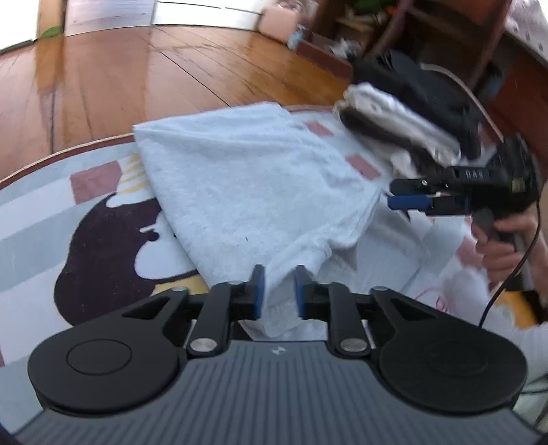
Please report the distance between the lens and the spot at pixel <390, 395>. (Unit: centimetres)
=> ~4.4 cm
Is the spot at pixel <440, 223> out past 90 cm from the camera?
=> no
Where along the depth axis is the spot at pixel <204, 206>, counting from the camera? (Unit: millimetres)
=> ~265 mm
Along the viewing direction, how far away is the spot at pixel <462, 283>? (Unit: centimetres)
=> ~32.4 cm
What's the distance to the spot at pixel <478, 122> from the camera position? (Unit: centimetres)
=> ~37.9 cm
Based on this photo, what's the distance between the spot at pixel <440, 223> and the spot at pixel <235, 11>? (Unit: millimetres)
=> ~1431 mm
